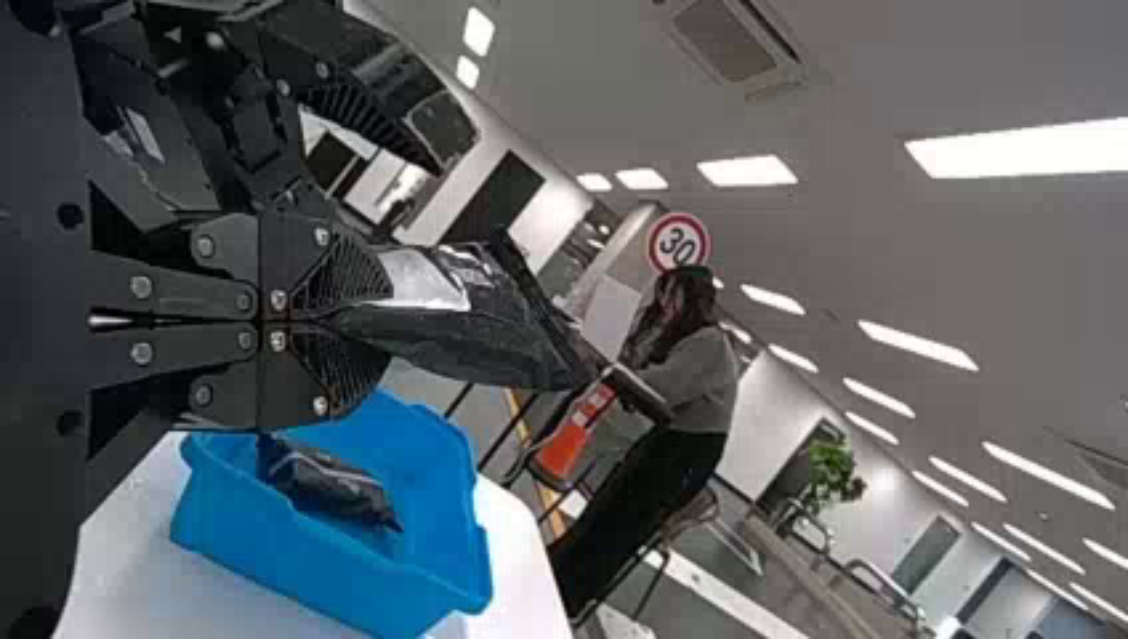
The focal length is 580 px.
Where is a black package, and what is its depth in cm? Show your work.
Pixel: (331, 488)
Edges: (259, 463), (393, 508)
Span in pixels = sqrt((393 - 259)^2 + (508 - 463)^2) = 141 px
Actual span: about 11.9 cm
Depth = focal length * actual span / span in pixels = 580 * 11.9 / 141 = 49.0 cm
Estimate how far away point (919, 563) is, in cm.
654.2
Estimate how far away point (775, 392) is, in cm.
713.2
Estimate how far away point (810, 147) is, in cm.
360.0
